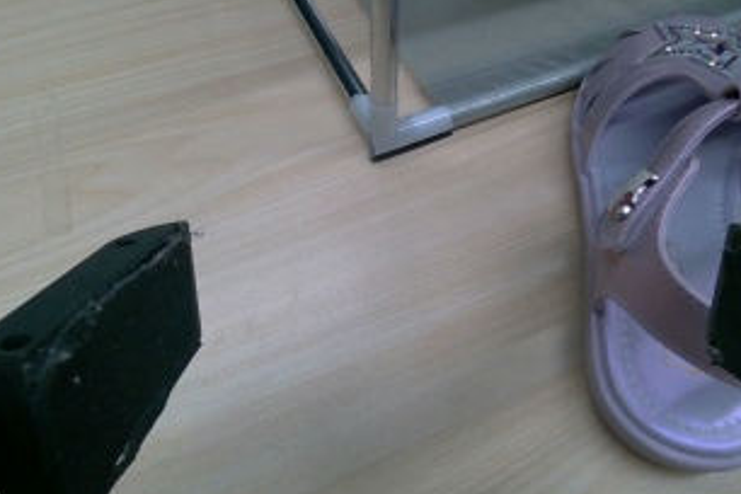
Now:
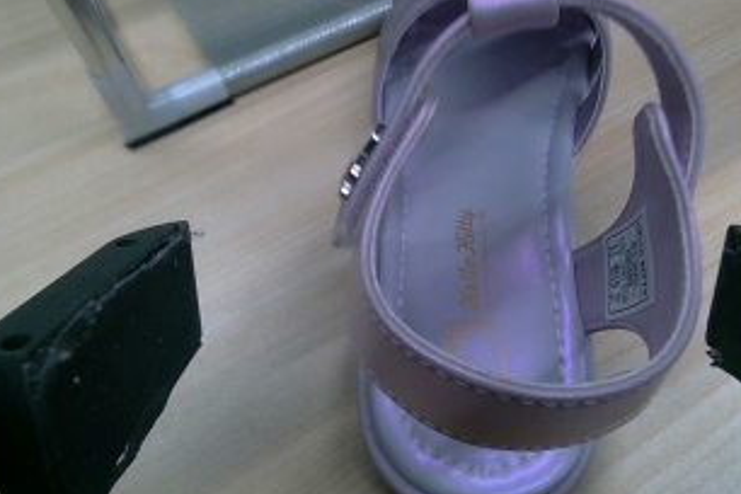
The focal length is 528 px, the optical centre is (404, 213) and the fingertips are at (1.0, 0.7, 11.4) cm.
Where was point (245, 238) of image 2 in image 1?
[474, 242]
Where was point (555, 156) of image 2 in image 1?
[729, 206]
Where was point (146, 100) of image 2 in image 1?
[396, 124]
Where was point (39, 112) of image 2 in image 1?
[296, 123]
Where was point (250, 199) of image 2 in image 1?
[474, 212]
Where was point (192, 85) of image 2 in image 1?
[430, 116]
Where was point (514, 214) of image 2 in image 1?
[700, 247]
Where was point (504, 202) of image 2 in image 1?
[692, 237]
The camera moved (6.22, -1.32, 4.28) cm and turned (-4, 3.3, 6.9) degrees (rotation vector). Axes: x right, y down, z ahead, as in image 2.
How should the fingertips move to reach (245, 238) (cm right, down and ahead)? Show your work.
Same point in image 1: (474, 242)
Lens distortion: small
Without the rotation = (474, 242) rotated by (4, -3.3, -6.9) degrees = (444, 198)
Shift in x = 444 - 245 = 199 px
Pixels from centre = 444 - 404 = 40 px
Depth = (focal length * move right - pixels from centre * move ahead) / shift = (528 * 6.22 - 40 * 4.28) / 199 = (3284.16 - 171.2) / 199 = 3112.96 / 199 = 15.6 cm
Right of the camera = (x - centre x) * depth / focal length = (245 - 404) * 15.6 / 528 = -4.7 cm
Down from the camera = (y - centre y) * depth / focal length = (238 - 213) * 15.6 / 528 = 0.7 cm
From the fingertips = (right, down, depth) - fingertips = (-4.7, 0.7, 15.6) - (1.0, 0.7, 11.4) = (-5.7, 0.0, 4.2) cm
Between the fingers? no
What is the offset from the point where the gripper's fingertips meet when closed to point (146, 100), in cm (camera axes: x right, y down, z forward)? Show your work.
Same point in image 1: (396, 124)
Lens distortion: small
Without the rotation = (396, 124) rotated by (4, -3.3, -6.9) degrees = (352, 89)
Shift in x = 352 - 146 = 206 px
Pixels from centre = 352 - 404 = -52 px
Depth = (focal length * move right - pixels from centre * move ahead) / shift = (528 * 6.22 - (-52) * 4.28) / 206 = (3284.16 - (-222.56)) / 206 = 3506.72 / 206 = 17.0 cm
Right of the camera = (x - centre x) * depth / focal length = (146 - 404) * 17.0 / 528 = -8.3 cm
Down from the camera = (y - centre y) * depth / focal length = (100 - 213) * 17.0 / 528 = -3.6 cm
From the fingertips = (right, down, depth) - fingertips = (-8.3, -3.6, 17.0) - (1.0, 0.7, 11.4) = (-9.3, -4.3, 5.6) cm
Between the fingers? no
